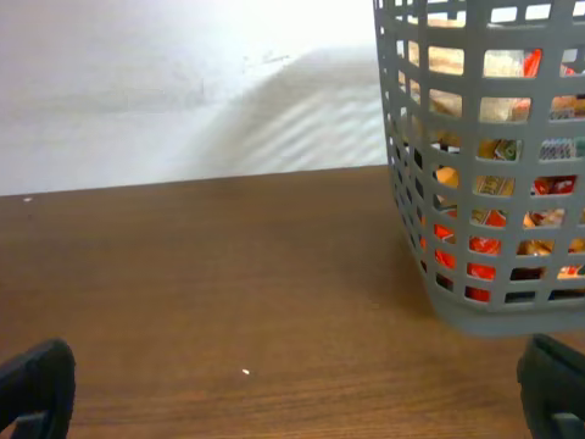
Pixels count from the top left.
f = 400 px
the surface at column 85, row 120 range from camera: 23.5 in
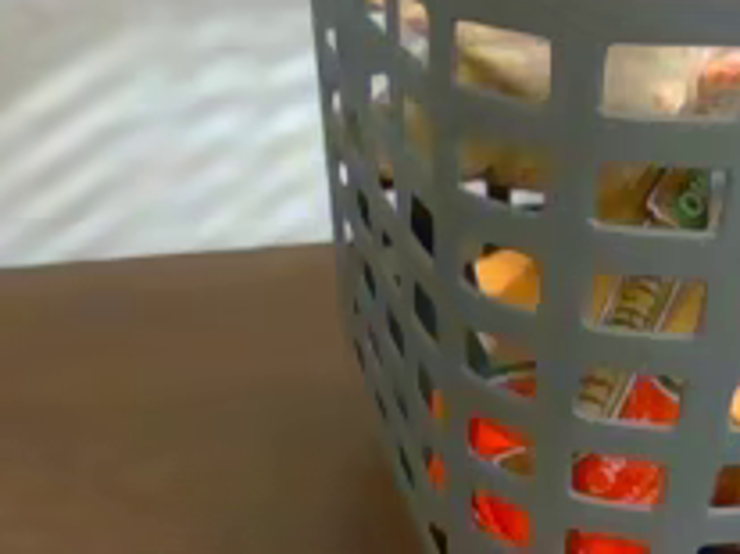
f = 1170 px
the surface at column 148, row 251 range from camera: 24.4 in
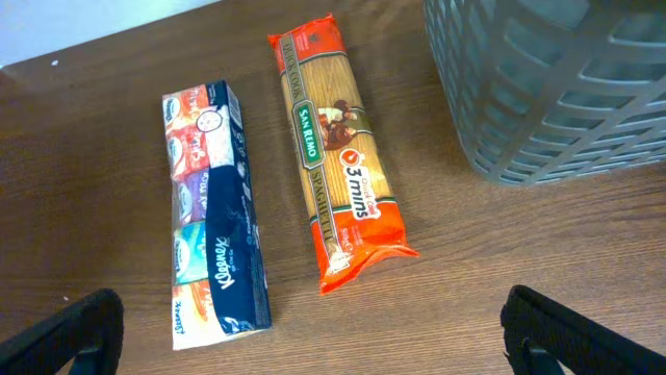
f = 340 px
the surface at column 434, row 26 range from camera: 11.5 in
